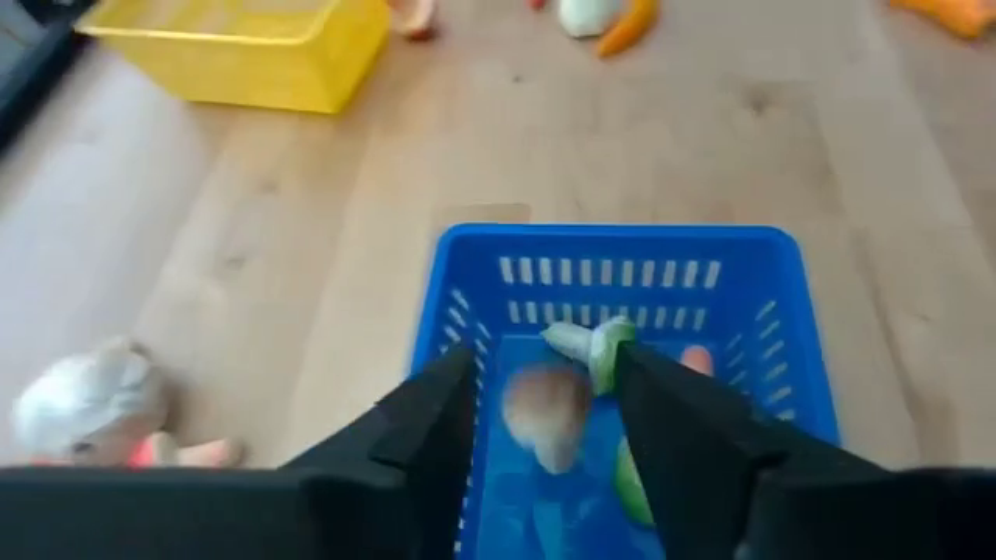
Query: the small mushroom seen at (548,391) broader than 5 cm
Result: no
